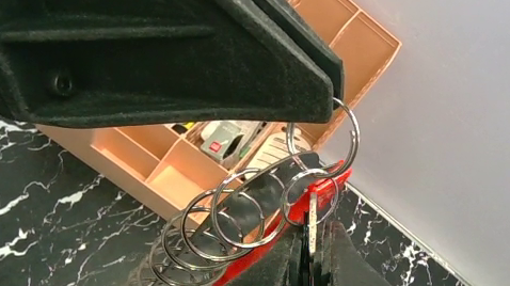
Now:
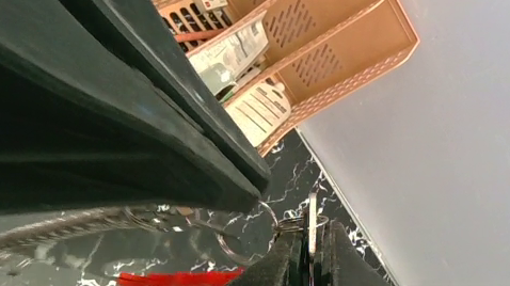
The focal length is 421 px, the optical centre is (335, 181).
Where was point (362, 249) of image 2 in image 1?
[423, 261]
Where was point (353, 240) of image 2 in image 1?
[411, 255]
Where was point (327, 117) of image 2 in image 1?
[348, 146]
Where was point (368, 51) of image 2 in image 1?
[360, 70]
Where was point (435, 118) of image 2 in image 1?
[446, 109]
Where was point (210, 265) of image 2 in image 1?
out of view
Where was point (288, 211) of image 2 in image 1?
hidden
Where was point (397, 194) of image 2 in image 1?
[439, 196]
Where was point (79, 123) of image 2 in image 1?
moved
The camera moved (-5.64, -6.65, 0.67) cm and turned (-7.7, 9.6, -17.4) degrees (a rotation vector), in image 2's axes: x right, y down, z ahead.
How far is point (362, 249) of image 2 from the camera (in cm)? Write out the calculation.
Same point in image 1: (423, 261)
Lens distortion: small
With the camera's turn undone = (423, 261) rotated by (7.7, -9.6, 17.4) degrees = (333, 215)
Shift in y = 215 - 249 = -34 px
Pixels from centre = 215 - 181 = 34 px
Depth = (focal length * move down - pixels from centre * move ahead) / shift = (421 * (-6.65) - 34 * 0.67) / (-34) = (-2799.65 - 22.78) / (-34) = -2822.43 / (-34) = 83.0 cm
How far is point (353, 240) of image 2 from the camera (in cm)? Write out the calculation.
Same point in image 1: (411, 255)
Lens distortion: small
With the camera's turn undone = (411, 255) rotated by (7.7, -9.6, 17.4) degrees = (324, 206)
Shift in y = 206 - 240 = -34 px
Pixels from centre = 206 - 181 = 25 px
Depth = (focal length * move down - pixels from centre * move ahead) / shift = (421 * (-6.65) - 25 * 0.67) / (-34) = (-2799.65 - 16.75) / (-34) = -2816.4 / (-34) = 82.8 cm
